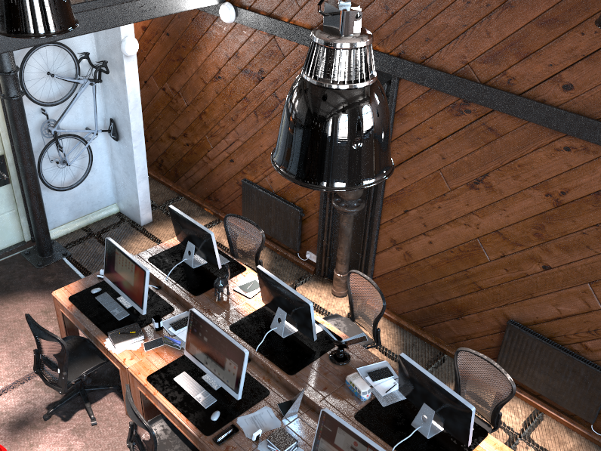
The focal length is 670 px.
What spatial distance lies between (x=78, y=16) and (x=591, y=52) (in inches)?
175

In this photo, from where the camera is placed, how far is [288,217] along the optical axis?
316 inches

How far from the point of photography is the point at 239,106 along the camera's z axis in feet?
26.3

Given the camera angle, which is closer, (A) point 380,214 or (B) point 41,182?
(A) point 380,214

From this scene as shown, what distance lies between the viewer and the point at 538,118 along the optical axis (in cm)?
542

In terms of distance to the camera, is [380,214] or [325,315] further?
[325,315]

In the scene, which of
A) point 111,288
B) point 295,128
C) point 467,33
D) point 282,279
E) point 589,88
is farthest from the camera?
point 282,279

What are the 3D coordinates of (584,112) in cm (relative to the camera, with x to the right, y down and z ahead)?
(216, -85, 520)

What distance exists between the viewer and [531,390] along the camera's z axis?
6557mm

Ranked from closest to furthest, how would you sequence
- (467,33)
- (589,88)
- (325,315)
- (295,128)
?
(295,128), (589,88), (467,33), (325,315)

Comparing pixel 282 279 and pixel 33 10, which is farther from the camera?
pixel 282 279

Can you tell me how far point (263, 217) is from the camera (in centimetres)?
836

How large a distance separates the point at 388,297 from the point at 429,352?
0.76m

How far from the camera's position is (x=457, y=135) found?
19.9 ft

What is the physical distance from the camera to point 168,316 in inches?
247

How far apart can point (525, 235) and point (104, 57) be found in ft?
16.9

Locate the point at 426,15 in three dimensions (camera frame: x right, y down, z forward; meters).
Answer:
(1.08, -1.79, 5.82)

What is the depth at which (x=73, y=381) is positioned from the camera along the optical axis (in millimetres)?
5863

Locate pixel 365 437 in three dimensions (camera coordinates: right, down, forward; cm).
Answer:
(44, 143, 450)

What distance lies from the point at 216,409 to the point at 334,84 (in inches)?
149

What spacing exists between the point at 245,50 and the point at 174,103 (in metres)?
1.77

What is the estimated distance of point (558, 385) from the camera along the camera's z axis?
20.4 feet

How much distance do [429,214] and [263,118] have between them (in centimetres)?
236
